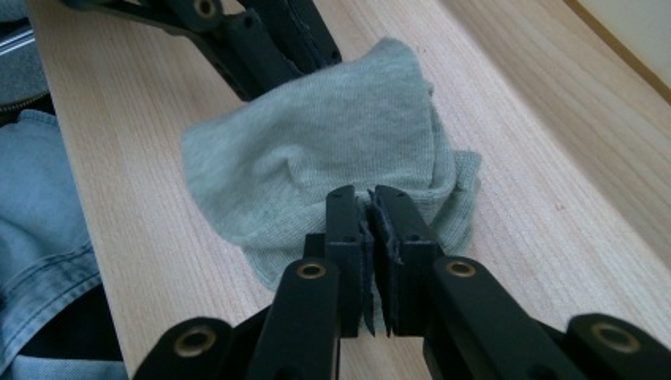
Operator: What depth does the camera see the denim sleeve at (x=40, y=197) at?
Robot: Approx. 0.21 metres.
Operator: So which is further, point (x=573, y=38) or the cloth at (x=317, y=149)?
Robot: Point (x=573, y=38).
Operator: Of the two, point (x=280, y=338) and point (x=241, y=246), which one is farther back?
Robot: Point (x=241, y=246).
